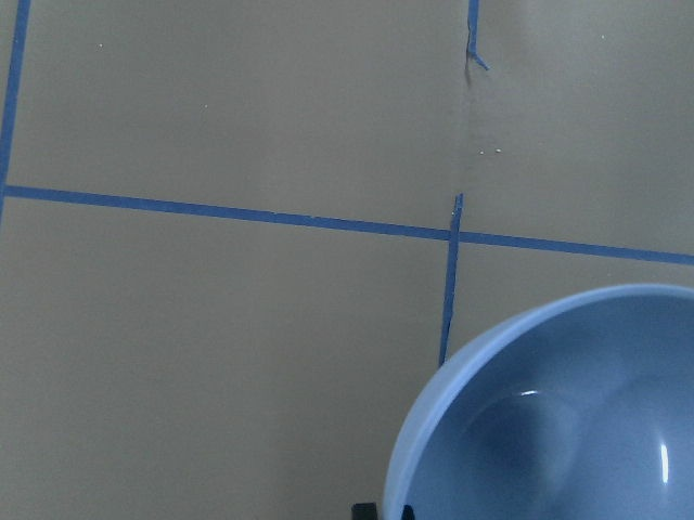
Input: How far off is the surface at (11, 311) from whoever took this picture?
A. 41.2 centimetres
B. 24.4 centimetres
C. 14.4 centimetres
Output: A.
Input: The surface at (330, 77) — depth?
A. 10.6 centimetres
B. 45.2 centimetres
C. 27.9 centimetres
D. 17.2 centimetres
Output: B.
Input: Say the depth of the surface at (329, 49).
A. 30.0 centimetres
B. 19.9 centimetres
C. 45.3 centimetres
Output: C.
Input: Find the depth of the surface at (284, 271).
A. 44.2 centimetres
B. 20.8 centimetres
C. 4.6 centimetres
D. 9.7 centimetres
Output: A.
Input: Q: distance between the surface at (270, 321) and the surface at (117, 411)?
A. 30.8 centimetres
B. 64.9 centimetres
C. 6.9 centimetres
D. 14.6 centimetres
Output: D.
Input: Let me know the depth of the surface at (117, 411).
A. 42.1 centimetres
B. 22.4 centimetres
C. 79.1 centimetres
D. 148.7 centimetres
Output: A.
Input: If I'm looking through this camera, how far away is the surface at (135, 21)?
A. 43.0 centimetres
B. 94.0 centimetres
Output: A.
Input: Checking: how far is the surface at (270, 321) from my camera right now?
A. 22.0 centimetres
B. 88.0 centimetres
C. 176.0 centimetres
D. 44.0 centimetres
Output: D.
